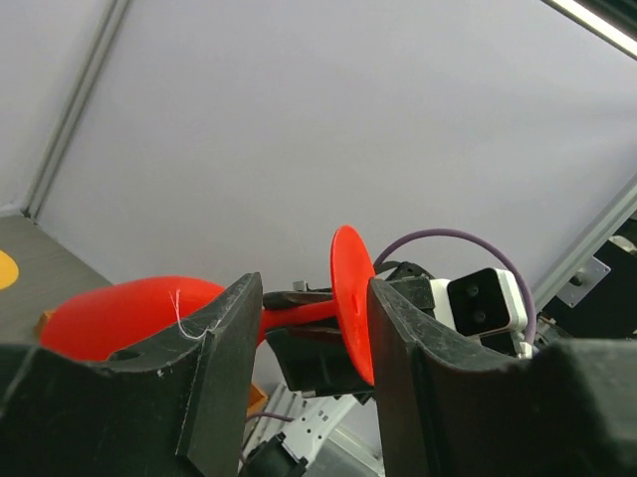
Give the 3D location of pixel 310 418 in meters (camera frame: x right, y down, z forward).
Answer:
(-0.013, 0.264, 0.574)

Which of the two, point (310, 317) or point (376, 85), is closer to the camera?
point (310, 317)

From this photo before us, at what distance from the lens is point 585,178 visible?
0.693 meters

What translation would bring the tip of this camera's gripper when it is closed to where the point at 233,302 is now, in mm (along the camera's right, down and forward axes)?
(-22, 1, -38)

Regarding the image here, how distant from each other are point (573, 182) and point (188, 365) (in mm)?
804

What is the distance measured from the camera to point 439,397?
6.2cm

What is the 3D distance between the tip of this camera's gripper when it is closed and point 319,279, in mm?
686

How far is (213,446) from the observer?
0.273 ft

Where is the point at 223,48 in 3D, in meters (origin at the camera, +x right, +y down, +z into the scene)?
(-0.191, -0.386, 0.777)

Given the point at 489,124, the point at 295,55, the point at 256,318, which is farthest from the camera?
the point at 295,55

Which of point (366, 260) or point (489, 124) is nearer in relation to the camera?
point (366, 260)

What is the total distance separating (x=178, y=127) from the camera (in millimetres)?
827

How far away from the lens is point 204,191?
2.769 feet

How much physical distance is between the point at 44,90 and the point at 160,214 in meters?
0.326

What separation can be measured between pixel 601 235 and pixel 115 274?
1.009 metres

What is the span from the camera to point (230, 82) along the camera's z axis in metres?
0.788

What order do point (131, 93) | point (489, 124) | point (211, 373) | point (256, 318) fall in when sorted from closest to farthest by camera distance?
point (211, 373), point (256, 318), point (489, 124), point (131, 93)

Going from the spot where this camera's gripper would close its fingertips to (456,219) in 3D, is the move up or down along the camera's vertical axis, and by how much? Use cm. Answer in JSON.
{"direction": "up", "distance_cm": 5.8}

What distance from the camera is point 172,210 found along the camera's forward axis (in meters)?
0.866

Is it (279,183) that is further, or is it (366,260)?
(279,183)

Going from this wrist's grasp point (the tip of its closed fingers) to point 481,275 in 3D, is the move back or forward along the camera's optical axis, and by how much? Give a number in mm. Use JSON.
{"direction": "forward", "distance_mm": 112}

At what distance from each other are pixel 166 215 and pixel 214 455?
0.855 meters

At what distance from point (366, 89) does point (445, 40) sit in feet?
0.530

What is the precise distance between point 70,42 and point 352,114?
1.874 feet

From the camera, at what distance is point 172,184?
855 millimetres

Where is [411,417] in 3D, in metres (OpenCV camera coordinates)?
(0.019, 0.036, 0.079)

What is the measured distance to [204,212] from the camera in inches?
33.60
